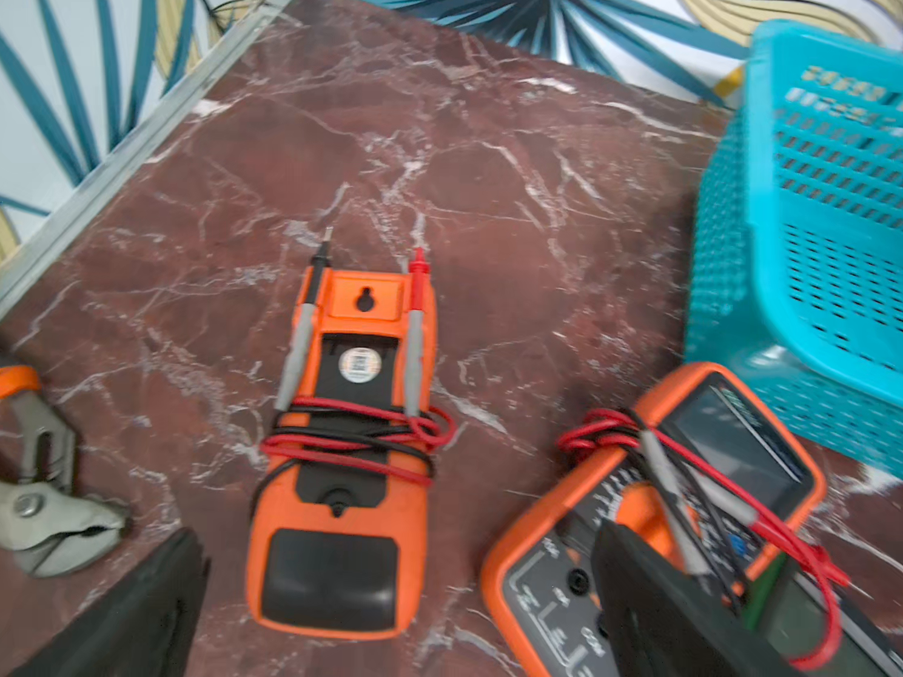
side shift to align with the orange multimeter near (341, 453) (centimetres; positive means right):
-2.7
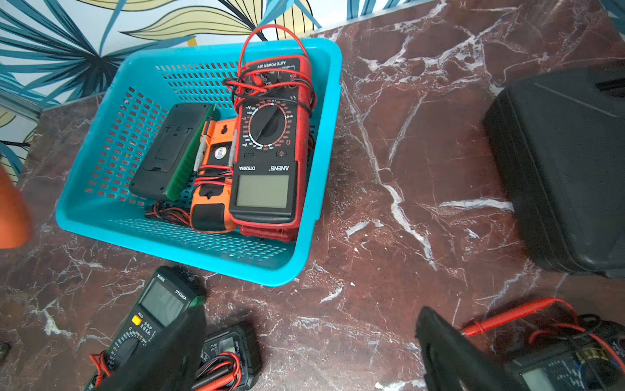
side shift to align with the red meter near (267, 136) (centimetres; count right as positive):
-4.7
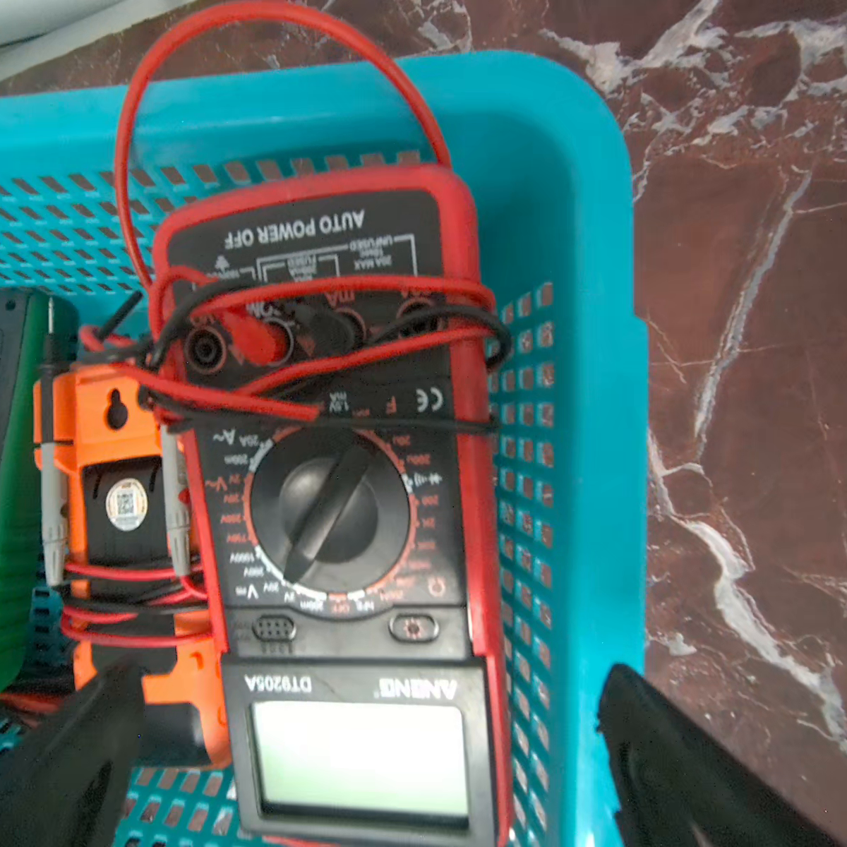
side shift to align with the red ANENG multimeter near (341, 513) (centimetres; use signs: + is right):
-0.7
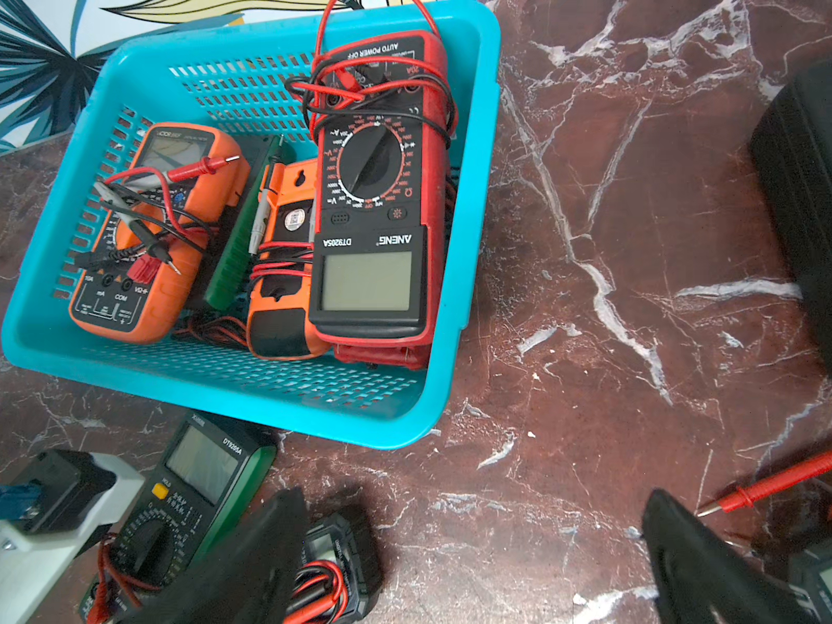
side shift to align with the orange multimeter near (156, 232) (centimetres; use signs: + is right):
-24.6
